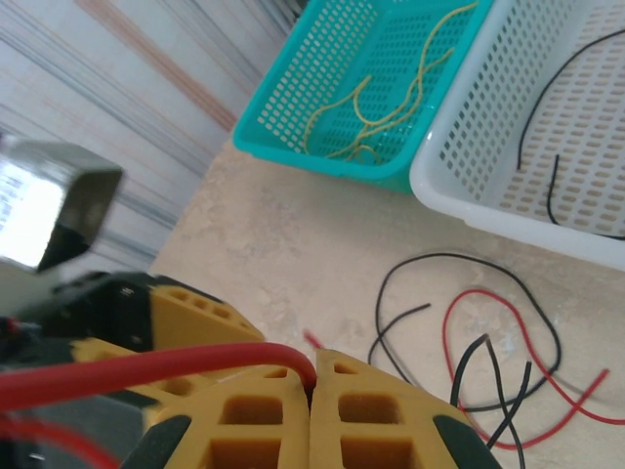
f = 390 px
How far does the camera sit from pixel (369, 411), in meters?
around 0.073 meters
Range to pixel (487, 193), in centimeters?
around 37.4 centimeters
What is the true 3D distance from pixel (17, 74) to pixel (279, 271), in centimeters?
around 44.1 centimeters
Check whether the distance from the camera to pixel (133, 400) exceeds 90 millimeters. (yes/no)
yes
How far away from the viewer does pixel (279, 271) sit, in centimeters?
around 49.6 centimeters
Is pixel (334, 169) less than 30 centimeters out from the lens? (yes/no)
no
